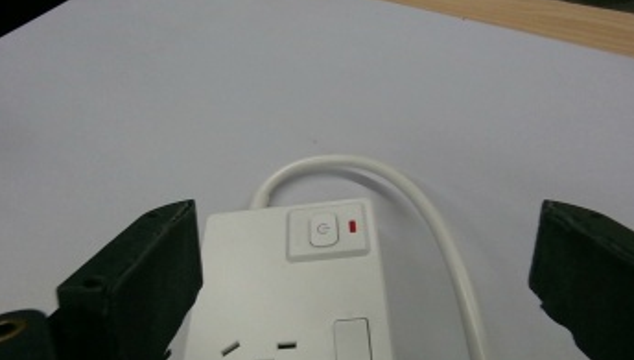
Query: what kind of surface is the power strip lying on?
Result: a plain pale grey surface
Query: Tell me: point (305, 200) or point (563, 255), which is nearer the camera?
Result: Point (563, 255)
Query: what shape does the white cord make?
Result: a curved arch
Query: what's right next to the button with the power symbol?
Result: a small red indicator
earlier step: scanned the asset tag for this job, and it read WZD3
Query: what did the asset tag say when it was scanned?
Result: the asset tag read WZD3.
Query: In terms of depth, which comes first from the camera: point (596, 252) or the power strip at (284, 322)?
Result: Point (596, 252)
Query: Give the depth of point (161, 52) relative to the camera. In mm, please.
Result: 358 millimeters
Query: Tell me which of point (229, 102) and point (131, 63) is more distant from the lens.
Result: Point (131, 63)
